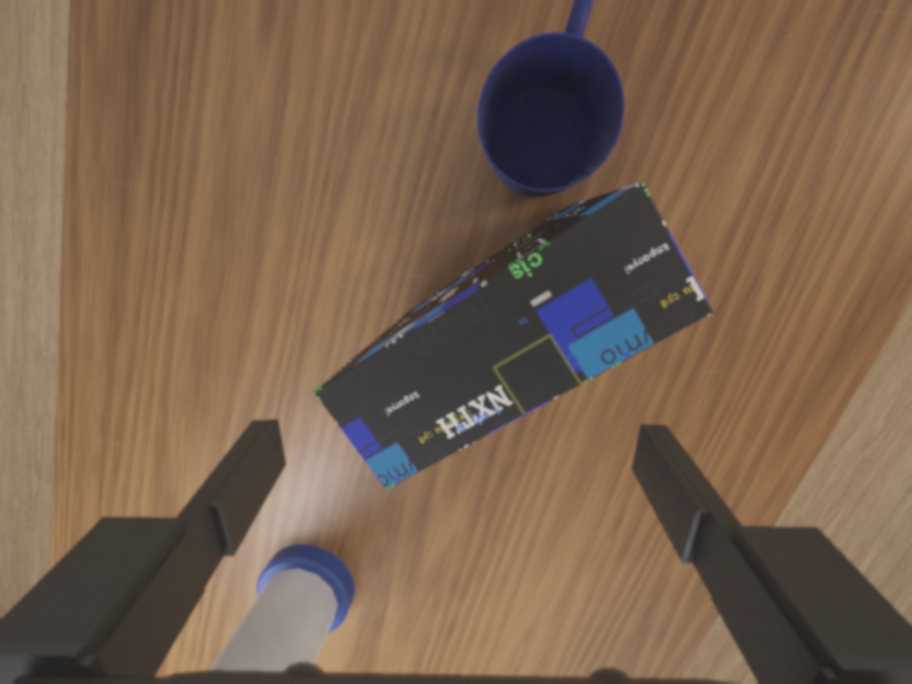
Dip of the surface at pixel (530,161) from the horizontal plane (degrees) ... 0
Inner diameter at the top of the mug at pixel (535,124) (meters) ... 0.071
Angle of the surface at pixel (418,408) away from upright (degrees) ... 90
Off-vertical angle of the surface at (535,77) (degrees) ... 2
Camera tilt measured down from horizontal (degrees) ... 74
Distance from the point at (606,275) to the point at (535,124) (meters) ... 0.193
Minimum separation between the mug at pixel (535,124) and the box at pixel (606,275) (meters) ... 0.010
